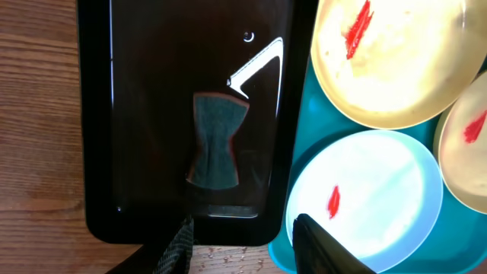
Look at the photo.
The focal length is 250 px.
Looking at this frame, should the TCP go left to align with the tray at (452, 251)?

no

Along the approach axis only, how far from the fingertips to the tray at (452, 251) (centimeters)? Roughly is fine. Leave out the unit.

16

